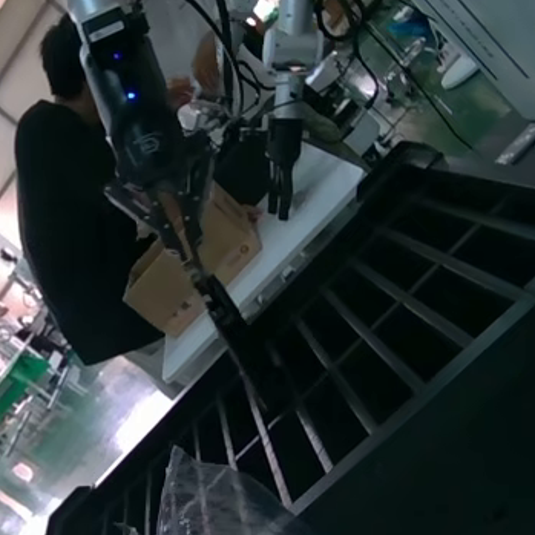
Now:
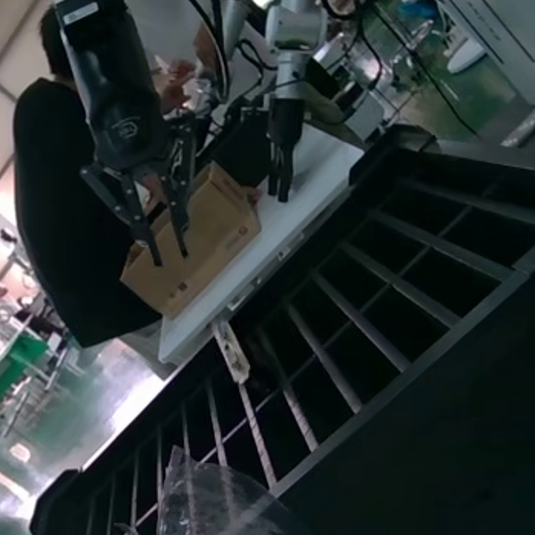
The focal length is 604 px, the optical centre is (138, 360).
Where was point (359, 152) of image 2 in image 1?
[358, 169]
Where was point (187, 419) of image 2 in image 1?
[199, 436]
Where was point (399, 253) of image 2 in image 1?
[408, 270]
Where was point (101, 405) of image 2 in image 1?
[104, 423]
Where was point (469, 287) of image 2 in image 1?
[481, 306]
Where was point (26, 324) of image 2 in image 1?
[27, 343]
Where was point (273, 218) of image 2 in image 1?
[274, 236]
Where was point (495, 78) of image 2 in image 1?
[489, 94]
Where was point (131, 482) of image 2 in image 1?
[143, 500]
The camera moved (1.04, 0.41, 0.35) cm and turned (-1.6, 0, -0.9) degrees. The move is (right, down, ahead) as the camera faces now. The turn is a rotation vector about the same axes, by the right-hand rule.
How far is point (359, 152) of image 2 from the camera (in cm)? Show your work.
In image 1: (358, 169)
Lens distortion: small
With the camera's turn undone = (358, 169) rotated by (1.6, 0, 0.9) degrees = (363, 154)
Parallax in x = 363 − 359 = 4 px, too small to triangulate
Depth by eye ≈ 115.0 cm
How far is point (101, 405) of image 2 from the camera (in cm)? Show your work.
In image 1: (104, 423)
Lens distortion: small
With the camera's turn undone = (104, 423) rotated by (1.6, 0, 0.9) degrees = (103, 405)
Parallax in x = 103 − 101 = 2 px, too small to triangulate
Depth by eye ≈ 518.6 cm
